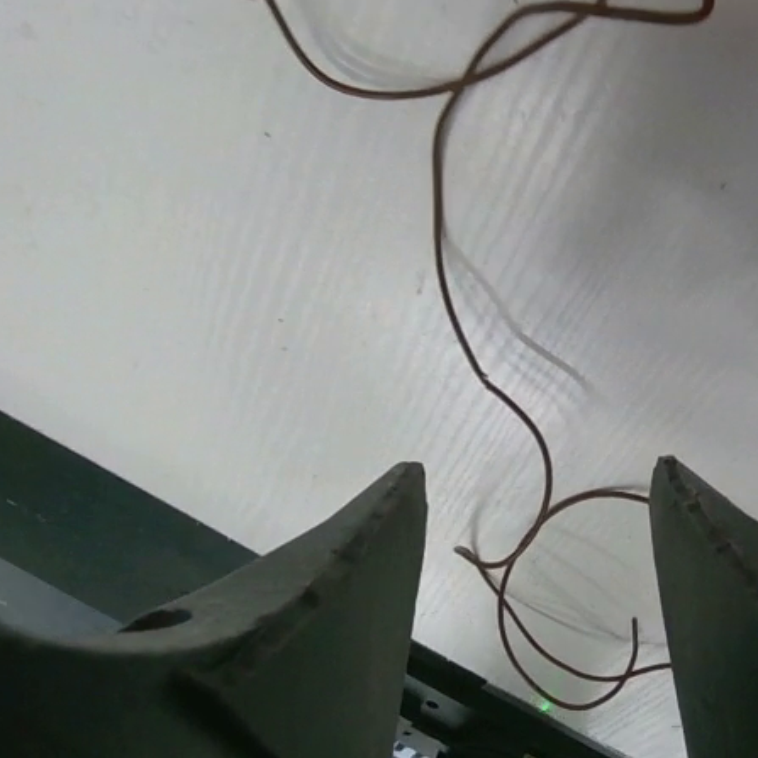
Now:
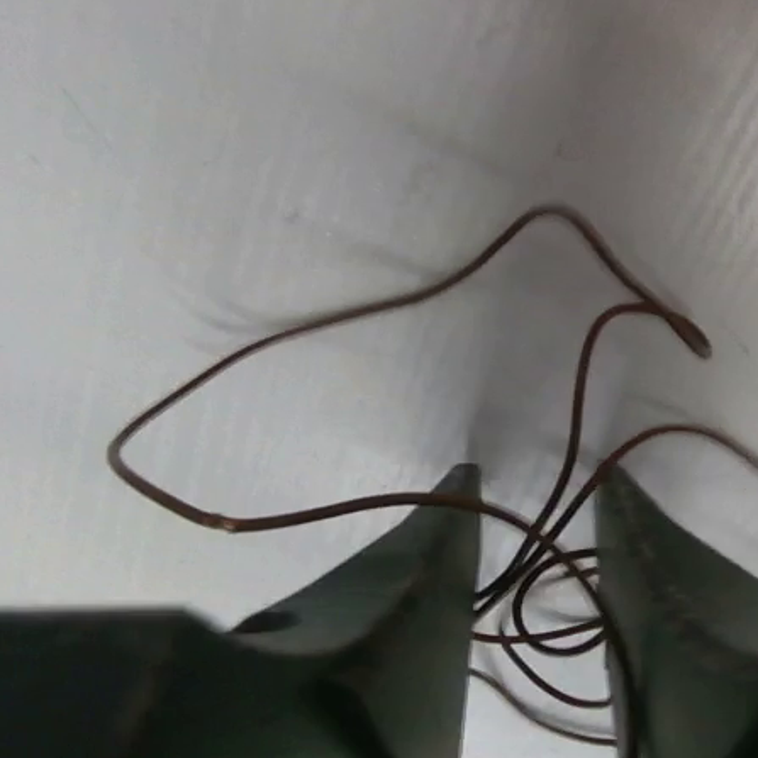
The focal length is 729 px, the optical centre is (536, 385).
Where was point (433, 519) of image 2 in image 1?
on the gripper
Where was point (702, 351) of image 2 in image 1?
out of view
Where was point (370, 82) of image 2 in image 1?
out of view
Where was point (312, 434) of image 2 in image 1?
out of view
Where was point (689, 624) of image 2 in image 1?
on the gripper
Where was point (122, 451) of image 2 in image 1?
out of view
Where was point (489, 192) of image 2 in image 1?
out of view
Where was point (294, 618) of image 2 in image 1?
on the gripper
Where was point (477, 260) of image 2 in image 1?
out of view
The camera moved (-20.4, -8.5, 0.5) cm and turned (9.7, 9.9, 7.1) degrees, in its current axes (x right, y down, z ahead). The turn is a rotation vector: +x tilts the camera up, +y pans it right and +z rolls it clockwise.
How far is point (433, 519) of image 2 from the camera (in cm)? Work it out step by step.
Same point in image 1: it moves with the camera, so can't triangulate
Depth ~ 10.7 cm
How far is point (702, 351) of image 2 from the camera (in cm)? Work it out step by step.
Same point in image 1: out of view, so can't triangulate
Depth ~ 13.7 cm
